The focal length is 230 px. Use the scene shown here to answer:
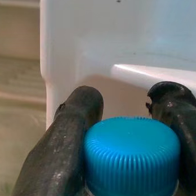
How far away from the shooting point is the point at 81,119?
0.242 feet

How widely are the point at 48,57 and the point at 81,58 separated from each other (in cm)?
1.6

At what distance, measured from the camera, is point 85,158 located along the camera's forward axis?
0.065m

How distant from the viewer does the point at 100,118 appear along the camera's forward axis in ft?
0.302

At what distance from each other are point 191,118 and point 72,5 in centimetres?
7.5

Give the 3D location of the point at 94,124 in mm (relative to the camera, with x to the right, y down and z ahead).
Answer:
(-1, 9, 80)

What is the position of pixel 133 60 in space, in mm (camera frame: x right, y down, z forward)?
(18, -19, 116)

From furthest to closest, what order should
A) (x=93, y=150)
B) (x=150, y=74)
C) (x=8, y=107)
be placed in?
(x=8, y=107) > (x=150, y=74) > (x=93, y=150)

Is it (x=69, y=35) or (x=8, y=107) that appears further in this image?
(x=8, y=107)

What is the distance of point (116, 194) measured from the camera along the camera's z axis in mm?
62

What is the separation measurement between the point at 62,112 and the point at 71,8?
58mm

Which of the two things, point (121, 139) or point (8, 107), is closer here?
point (121, 139)

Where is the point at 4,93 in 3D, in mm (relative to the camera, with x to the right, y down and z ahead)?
(-154, -8, 378)

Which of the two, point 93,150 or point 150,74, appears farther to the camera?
point 150,74

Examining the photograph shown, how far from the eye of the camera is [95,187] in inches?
2.53

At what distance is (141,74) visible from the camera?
10.1 cm

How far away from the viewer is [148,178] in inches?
2.35

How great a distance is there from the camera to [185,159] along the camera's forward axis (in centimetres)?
6.4

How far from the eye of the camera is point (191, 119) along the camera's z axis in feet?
0.240

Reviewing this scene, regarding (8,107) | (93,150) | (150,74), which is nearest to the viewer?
(93,150)

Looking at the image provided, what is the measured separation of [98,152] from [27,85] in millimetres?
367

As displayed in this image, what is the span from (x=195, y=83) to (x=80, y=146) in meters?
0.053

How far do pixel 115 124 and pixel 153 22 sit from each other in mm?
100
